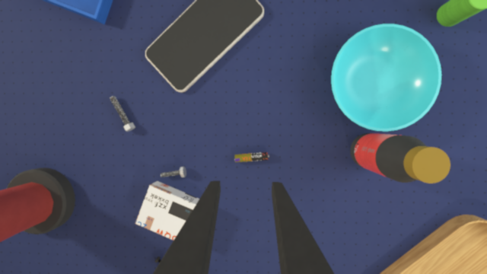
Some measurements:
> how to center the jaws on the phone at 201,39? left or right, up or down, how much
Translate 6.2 cm to the left and 3.9 cm up.
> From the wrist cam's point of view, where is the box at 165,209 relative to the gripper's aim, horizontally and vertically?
Jog 10.5 cm to the left and 15.7 cm down.
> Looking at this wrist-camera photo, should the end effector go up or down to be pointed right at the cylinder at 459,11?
The answer is up.
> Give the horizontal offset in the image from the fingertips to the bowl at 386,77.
It comes to 17.6 cm to the right.
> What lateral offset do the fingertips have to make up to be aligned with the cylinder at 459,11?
Approximately 23.8 cm to the right.
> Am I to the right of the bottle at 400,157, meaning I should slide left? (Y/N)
N
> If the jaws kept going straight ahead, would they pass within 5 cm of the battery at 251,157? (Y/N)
N
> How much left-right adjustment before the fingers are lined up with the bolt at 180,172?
Approximately 8.8 cm to the left.
